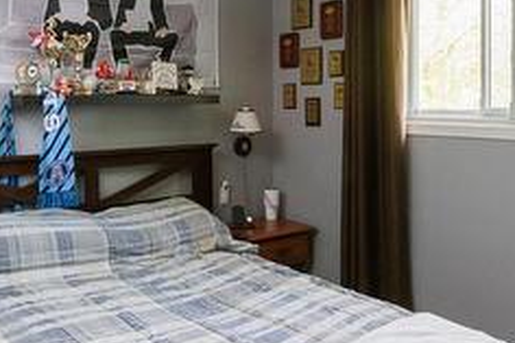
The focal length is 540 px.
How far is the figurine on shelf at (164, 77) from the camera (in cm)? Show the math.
Endpoints: (158, 59), (159, 91)
Actual size ≈ 17.9 cm
Size in pixels = √((159 - 158)² + (91 - 59)²) = 32 px
Depth = focal length · actual size / size in pixels = 540 · 17.9 / 32 = 302.1 cm
